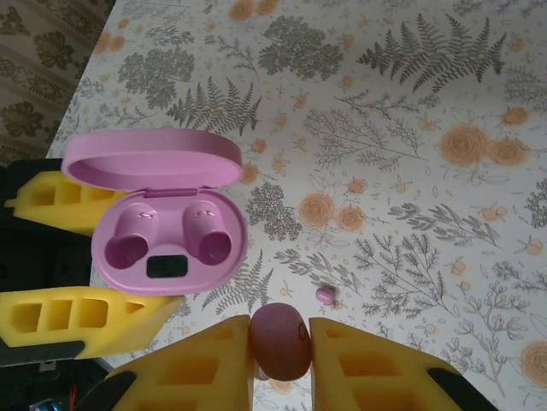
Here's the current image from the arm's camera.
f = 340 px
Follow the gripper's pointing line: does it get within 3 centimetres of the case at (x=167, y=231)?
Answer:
No
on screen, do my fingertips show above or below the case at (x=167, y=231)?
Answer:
Below
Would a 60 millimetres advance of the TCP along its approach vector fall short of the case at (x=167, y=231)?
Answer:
No
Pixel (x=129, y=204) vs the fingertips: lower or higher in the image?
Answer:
Higher
